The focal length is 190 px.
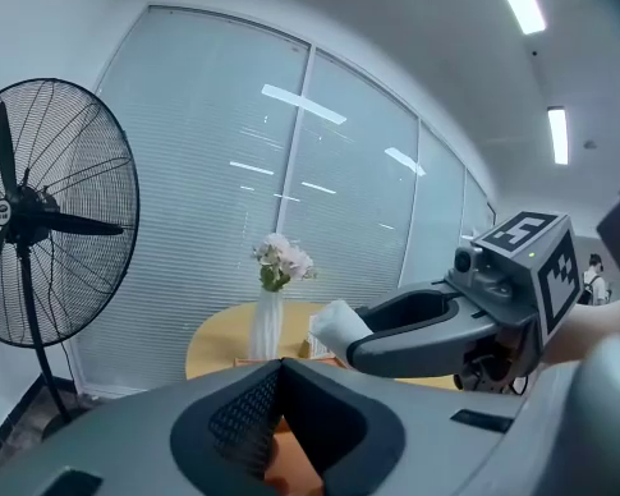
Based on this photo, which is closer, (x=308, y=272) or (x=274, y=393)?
(x=274, y=393)

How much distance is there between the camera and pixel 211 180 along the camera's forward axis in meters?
0.803

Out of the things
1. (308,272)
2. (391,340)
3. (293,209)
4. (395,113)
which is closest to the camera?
(391,340)

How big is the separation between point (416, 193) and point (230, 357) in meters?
1.717

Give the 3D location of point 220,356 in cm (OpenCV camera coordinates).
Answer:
(-23.0, 28.5, 42.8)

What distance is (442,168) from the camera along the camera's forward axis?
1751 millimetres

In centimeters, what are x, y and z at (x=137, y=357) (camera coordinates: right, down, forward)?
(-87.3, 55.9, 66.7)

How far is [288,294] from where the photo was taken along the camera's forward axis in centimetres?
104.6

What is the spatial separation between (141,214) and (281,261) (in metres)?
0.769

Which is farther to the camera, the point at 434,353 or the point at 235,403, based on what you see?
the point at 434,353

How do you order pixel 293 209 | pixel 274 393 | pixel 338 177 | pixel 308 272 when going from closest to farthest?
pixel 274 393 → pixel 308 272 → pixel 293 209 → pixel 338 177

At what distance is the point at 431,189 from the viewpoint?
1647 mm

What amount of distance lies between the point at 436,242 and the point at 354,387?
6.905 ft

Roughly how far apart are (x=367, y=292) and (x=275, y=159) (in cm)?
105.0

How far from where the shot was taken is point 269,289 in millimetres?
406

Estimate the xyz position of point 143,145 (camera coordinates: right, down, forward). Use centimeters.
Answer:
(-73.0, -48.6, 63.2)

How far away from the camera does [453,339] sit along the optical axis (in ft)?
0.333

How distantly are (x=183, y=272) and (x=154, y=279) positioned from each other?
145 mm

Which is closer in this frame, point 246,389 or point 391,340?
point 246,389

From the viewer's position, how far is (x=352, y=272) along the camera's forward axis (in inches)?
49.38

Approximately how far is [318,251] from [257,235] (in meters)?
0.368

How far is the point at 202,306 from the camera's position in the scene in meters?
0.829

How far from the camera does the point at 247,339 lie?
1.802ft
